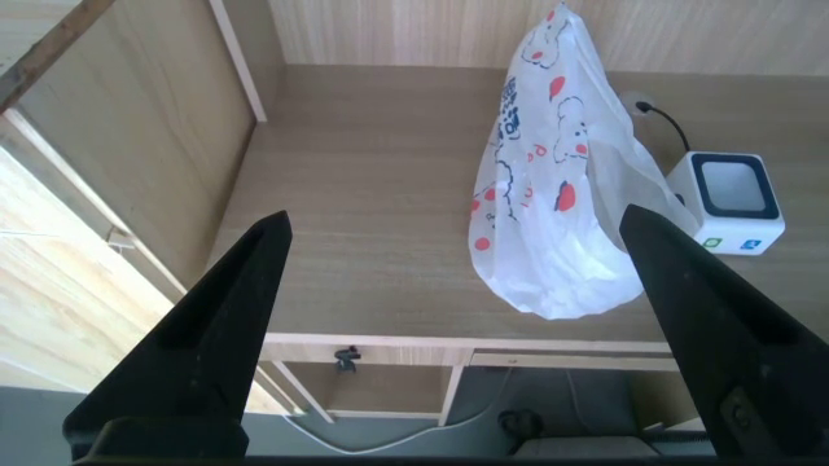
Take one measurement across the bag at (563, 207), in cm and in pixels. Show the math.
Actual size ~ 27.1 cm
Opposite edges: (501, 97), (618, 303)
Apparent size = sqrt((618 - 501)**2 + (303 - 97)**2) = 237 px
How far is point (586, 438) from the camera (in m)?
1.048
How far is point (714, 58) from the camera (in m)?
0.692
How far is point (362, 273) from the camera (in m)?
0.498
